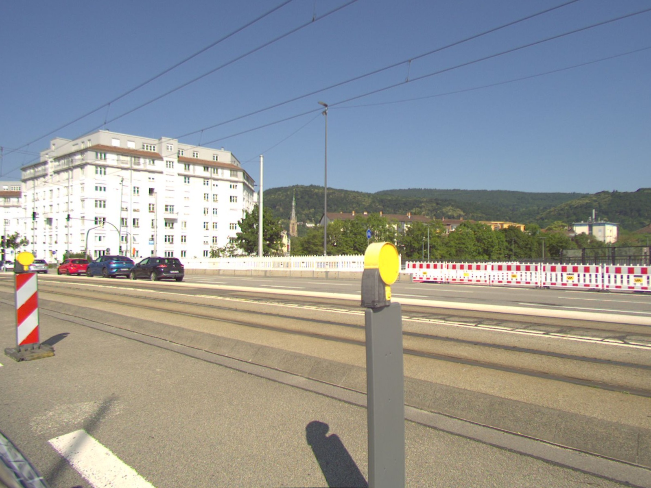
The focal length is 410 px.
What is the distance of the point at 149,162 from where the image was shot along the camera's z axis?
2951 inches

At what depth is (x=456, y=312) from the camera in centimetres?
877

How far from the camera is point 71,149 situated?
7927cm

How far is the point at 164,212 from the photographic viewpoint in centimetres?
7661

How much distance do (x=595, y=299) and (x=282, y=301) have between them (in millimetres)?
9953

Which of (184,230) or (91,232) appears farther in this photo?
(184,230)

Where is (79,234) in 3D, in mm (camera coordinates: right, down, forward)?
(-42653, -1629, 70249)

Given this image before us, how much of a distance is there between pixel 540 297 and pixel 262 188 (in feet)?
82.2

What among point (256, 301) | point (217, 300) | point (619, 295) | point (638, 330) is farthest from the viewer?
point (619, 295)

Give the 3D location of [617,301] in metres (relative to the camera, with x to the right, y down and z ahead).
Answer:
(9.05, 1.74, 12.64)

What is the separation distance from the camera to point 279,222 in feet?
230

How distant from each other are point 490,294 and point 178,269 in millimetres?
16448

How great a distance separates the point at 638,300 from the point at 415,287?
8.26 m

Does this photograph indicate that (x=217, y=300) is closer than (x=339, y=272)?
Yes

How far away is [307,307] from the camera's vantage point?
9.52 meters

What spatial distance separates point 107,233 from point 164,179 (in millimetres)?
13855

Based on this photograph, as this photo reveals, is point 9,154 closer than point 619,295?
No

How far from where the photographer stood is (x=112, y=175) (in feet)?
233

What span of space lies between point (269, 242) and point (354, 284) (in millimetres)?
48221

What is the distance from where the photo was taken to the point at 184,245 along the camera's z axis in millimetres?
78824

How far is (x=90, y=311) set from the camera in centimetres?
905

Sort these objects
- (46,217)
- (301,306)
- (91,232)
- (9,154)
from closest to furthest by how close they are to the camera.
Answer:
(301,306) < (9,154) < (91,232) < (46,217)

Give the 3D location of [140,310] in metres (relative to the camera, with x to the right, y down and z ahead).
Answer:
(-4.25, 1.50, 9.31)
